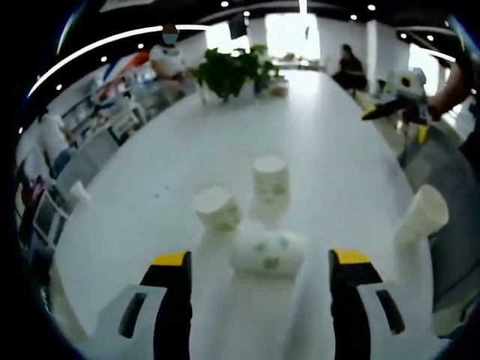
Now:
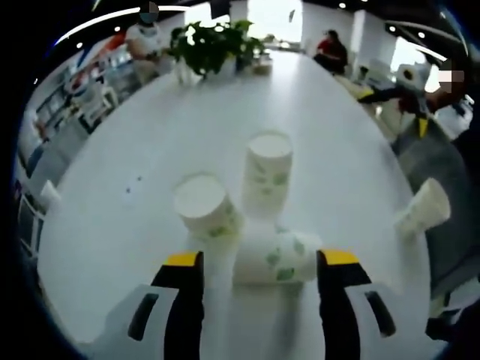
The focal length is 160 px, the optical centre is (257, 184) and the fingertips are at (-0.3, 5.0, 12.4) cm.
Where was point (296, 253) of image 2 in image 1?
[281, 248]
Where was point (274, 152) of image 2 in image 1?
[272, 168]
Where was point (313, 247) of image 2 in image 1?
[298, 245]
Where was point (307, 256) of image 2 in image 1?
[290, 251]
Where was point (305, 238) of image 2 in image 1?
[293, 237]
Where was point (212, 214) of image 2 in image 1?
[214, 213]
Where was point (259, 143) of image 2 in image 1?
[262, 160]
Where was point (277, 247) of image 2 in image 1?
[265, 241]
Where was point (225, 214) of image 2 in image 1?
[227, 214]
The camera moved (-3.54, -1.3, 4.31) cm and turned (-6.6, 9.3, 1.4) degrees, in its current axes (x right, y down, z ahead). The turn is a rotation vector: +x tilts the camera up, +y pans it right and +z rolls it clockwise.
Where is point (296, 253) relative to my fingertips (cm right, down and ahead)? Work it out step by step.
In image 1: (281, 248)
Lens distortion: small
Corrected for the turn = (281, 248) rotated by (6.6, -9.3, -1.4) degrees = (256, 227)
Disparity in x = 256 - 296 = -40 px
Pixels from centre = 256 - 257 = -1 px
Depth = (focal length · move right - pixels from centre · move ahead) / disparity = (160 · (-3.54) - (-1) · 4.31) / (-40) = (-566.4 - (-4.31)) / (-40) = -562.09 / (-40) = 14.1 cm
Right of the camera ≈ 3.8 cm
Down from the camera ≈ 6.6 cm
Offset = (right, down, depth) - fingertips = (3.8, 6.6, 14.1) - (-0.3, 5.0, 12.4) = (4.1, 1.6, 1.7) cm
Between the fingers? no
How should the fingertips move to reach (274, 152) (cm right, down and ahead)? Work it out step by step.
In image 1: (272, 168)
Lens distortion: small
Corrected for the turn = (272, 168) rotated by (6.6, -9.3, -1.4) degrees = (245, 149)
Disparity in x = 245 - 274 = -29 px
Pixels from centre = 245 - 257 = -12 px
Depth = (focal length · move right - pixels from centre · move ahead) / disparity = (160 · (-3.54) - (-12) · 4.31) / (-29) = (-566.4 - (-51.72)) / (-29) = -514.68 / (-29) = 17.7 cm
Right of the camera = (x - centre x) · depth / focal length = (274 - 257) · 17.7 / 160 = 1.9 cm
Down from the camera = (y - centre y) · depth / focal length = (152 - 184) · 17.7 / 160 = -3.5 cm
Offset = (right, down, depth) - fingertips = (1.9, -3.5, 17.7) - (-0.3, 5.0, 12.4) = (2.2, -8.5, 5.3) cm
Between the fingers? no
